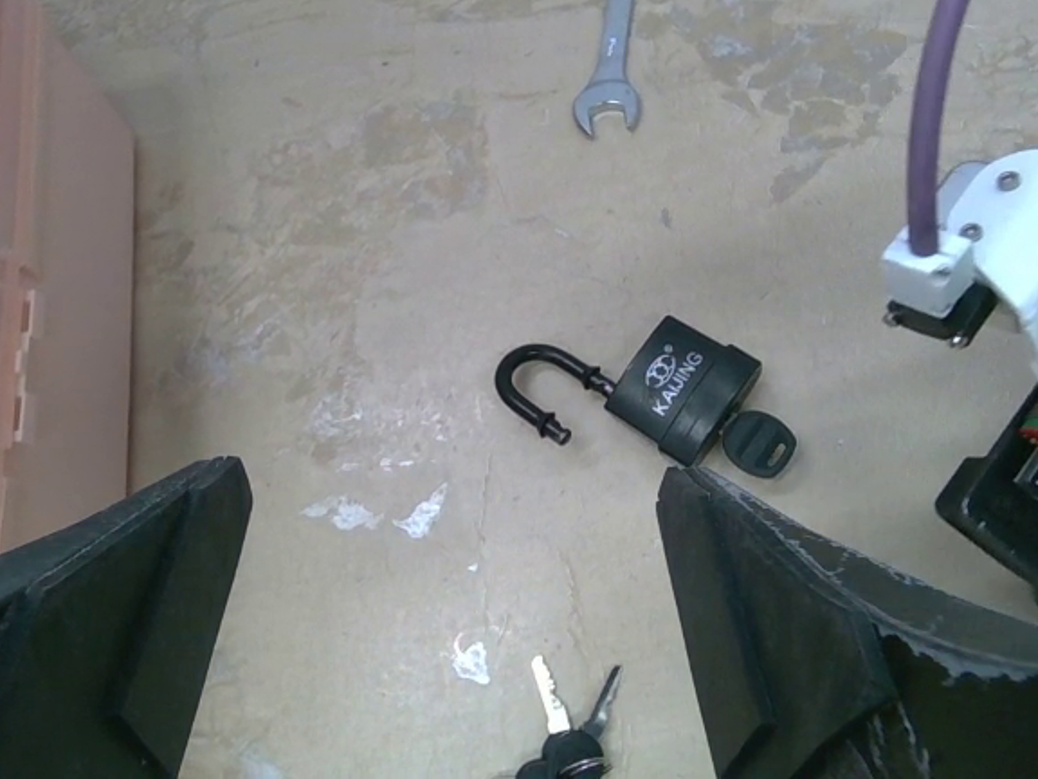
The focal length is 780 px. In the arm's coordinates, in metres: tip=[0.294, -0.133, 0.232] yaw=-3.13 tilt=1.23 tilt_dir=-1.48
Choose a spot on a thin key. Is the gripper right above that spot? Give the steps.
Thin key: at (557, 724)
Spot straight below the gripper: (583, 584)
Gap right in the image ~ -0.014 m
Gap up in the image ~ -0.057 m
Image right, in the arm's axes = (cos(yaw), sin(yaw)) = (cos(-3.13), sin(-3.13)) = (-1.000, -0.012)
Image up, in the arm's axes = (-sin(yaw), cos(yaw)) = (0.012, -1.000)
Move = gap right * image right + gap up * image up = -0.014 * (-1.000, -0.012) + (-0.057) * (0.012, -1.000) = (0.013, 0.057) m
Target = tip + move = (0.294, -0.133) + (0.013, 0.057) = (0.307, -0.076) m
Distance to move = sqrt(0.013**2 + 0.057**2) = 0.058 m
Lined up (within 0.02 m)? 0.058 >= 0.02, so no
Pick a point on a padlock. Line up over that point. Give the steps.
Padlock: at (685, 383)
Spot straight below the gripper: (583, 584)
Gap right in the image ~ 0.051 m
Gap up in the image ~ 0.080 m
Image right, in the arm's axes = (cos(yaw), sin(yaw)) = (cos(-3.13), sin(-3.13)) = (-1.000, -0.012)
Image up, in the arm's axes = (-sin(yaw), cos(yaw)) = (0.012, -1.000)
Move = gap right * image right + gap up * image up = 0.051 * (-1.000, -0.012) + 0.080 * (0.012, -1.000) = (-0.050, -0.081) m
Target = tip + move = (0.294, -0.133) + (-0.050, -0.081) = (0.244, -0.214) m
Distance to move = sqrt((-0.050)**2 + (-0.081)**2) = 0.095 m
Already lined up (within 0.02 m)? 0.095 >= 0.02, so no
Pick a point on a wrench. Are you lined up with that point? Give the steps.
Wrench: at (611, 94)
Spot straight below the gripper: (583, 584)
Gap right in the image ~ 0.028 m
Gap up in the image ~ 0.254 m
Image right, in the arm's axes = (cos(yaw), sin(yaw)) = (cos(-3.13), sin(-3.13)) = (-1.000, -0.012)
Image up, in the arm's axes = (-sin(yaw), cos(yaw)) = (0.012, -1.000)
Move = gap right * image right + gap up * image up = 0.028 * (-1.000, -0.012) + 0.254 * (0.012, -1.000) = (-0.025, -0.254) m
Target = tip + move = (0.294, -0.133) + (-0.025, -0.254) = (0.269, -0.387) m
Distance to move = sqrt((-0.025)**2 + (-0.254)**2) = 0.255 m
Lined up (within 0.02 m)? 0.255 >= 0.02, so no
